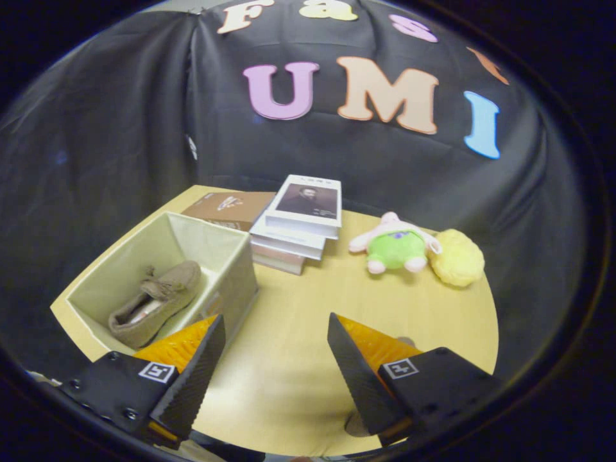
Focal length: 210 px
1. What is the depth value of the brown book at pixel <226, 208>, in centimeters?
About 56 cm.
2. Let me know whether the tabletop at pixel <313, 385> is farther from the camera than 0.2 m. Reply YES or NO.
YES
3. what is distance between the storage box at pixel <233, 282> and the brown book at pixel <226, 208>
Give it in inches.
About 14 in apart.
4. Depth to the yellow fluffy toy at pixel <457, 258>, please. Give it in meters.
It's roughly 0.42 m from the lens.
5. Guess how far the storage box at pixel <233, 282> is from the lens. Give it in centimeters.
28 cm.
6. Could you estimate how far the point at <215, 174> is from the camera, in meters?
The camera is 0.99 m from the point at <215, 174>.
